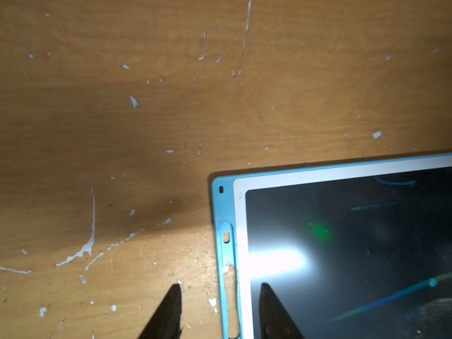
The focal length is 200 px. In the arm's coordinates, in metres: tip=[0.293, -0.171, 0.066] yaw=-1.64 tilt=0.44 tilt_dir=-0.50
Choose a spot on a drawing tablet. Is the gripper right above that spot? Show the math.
Drawing tablet: at (366, 241)
Spot straight below the gripper: (200, 245)
Gap right in the picture: about 0.139 m
Gap up in the picture: about -0.003 m
Picture right, in the arm's axes = (cos(yaw), sin(yaw)) = (cos(-1.64), sin(-1.64)) = (-0.069, -0.998)
Picture up, in the arm's axes = (-sin(yaw), cos(yaw)) = (0.998, -0.069)
Move = gap right * picture right + gap up * picture up = 0.139 * (-0.069, -0.998) + (-0.003) * (0.998, -0.069) = (-0.013, -0.139) m
New position = tip + move = (0.293, -0.171) + (-0.013, -0.139) = (0.280, -0.310) m
Distance to move = sqrt((-0.013)^2 + (-0.139)^2) = 0.140 m
Lined up (within 0.02 m)? 0.140 >= 0.02, so no
